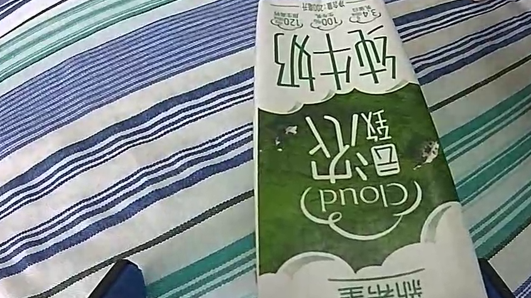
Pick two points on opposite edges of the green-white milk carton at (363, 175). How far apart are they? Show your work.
Actual size ≈ 4.6 cm
Edges: (255, 181), (450, 172)
Size in pixels = √((450 − 255)² + (181 − 172)²) = 195 px
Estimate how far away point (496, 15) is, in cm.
20.4
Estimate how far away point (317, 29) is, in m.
0.120
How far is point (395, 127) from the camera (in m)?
0.096
